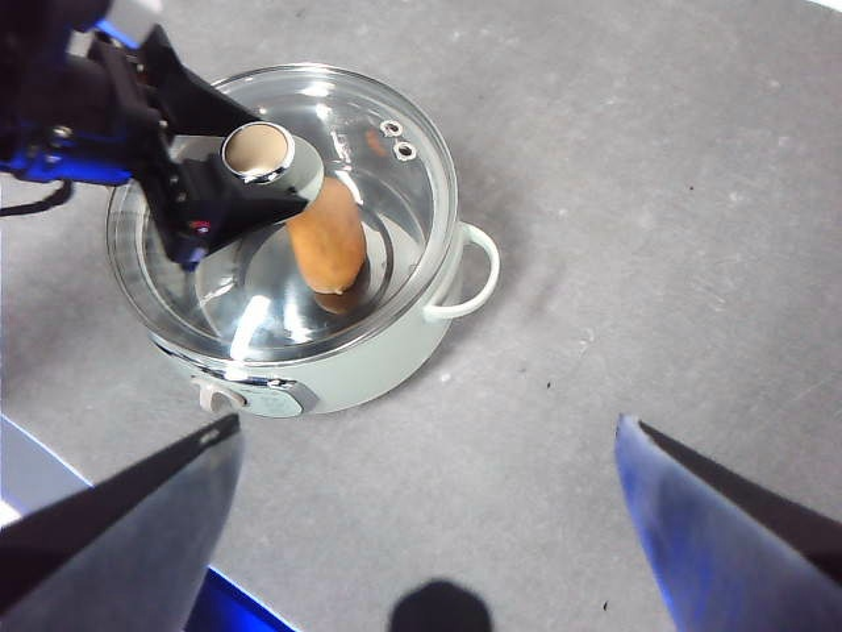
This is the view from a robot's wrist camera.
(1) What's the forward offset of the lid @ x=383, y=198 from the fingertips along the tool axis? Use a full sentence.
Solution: The gripper's remaining advance to be level with the lid @ x=383, y=198 is 14.5 inches.
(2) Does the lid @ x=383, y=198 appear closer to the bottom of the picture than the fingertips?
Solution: No.
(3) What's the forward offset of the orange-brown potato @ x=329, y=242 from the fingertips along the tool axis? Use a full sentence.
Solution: The gripper's remaining advance to be level with the orange-brown potato @ x=329, y=242 is 11.9 inches.
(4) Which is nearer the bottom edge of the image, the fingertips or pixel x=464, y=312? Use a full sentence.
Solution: The fingertips are nearer the bottom of the image than pixel x=464, y=312.
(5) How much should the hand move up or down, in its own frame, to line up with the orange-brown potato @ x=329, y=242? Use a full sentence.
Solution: The gripper's vertical error to the orange-brown potato @ x=329, y=242, expressed in its own frame, is 1.4 inches down.
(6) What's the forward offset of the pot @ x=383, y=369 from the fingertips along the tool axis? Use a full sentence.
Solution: The gripper's remaining advance to be level with the pot @ x=383, y=369 is 10.4 inches.
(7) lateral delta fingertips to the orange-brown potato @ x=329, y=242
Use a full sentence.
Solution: The left/right gap between the gripper fingers and the orange-brown potato @ x=329, y=242 measures 2.9 inches to the left.
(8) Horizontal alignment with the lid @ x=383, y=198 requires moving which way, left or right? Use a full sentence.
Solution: With the gripper as reference, the lid @ x=383, y=198 sits to the left.
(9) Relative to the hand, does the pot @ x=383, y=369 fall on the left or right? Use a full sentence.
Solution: From the hand's current position, the pot @ x=383, y=369 is to the left.
